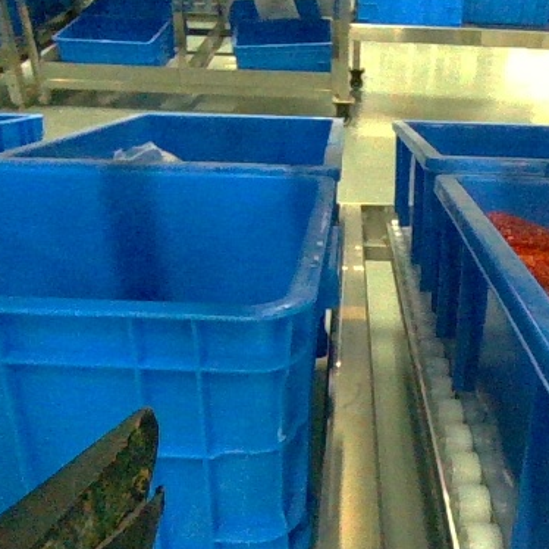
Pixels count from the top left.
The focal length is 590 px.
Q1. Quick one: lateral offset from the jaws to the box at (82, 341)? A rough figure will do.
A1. Should be 13 cm left.

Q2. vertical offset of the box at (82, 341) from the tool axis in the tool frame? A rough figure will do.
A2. Go 8 cm down.

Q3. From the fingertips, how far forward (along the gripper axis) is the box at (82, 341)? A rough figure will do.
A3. I'd say 14 cm.

